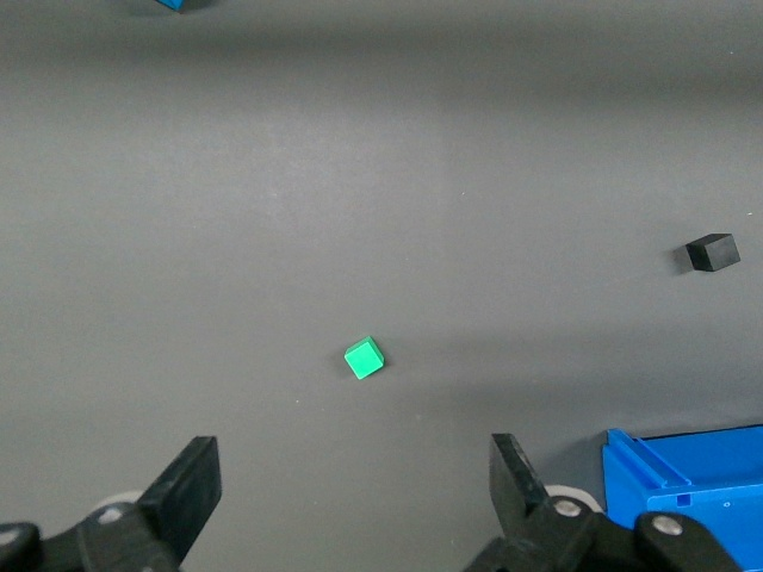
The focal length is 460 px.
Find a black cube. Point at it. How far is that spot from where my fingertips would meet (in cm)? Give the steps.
Where the fingertips would meet: pixel (356, 465), depth ≈ 16.4 cm
Black cube: pixel (713, 252), depth ≈ 54.7 cm
Forward = object depth - fingertip depth = 54.7 - 16.4 = 38.3 cm
Right of the fingertips ≈ 40.2 cm
Down from the fingertips ≈ -10.9 cm
Total distance = √(forward² + right² + down²) = √(38.3² + 40.2² + (-10.9)²) = 56.6 cm
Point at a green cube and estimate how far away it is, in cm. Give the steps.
Position in the image: (365, 358)
Opposite edges: (349, 368), (380, 349)
Span in the image = √((380 - 349)² + (368 - 349)²) = 36 px
Actual span ≈ 4.4 cm
Depth = focal length · actual span / span in the image = 460 · 4.4 / 36 = 56.2 cm
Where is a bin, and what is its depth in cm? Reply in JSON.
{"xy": [687, 476], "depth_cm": 52.2}
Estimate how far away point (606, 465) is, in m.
0.60
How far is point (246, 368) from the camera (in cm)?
60.5
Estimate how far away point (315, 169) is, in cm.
57.2
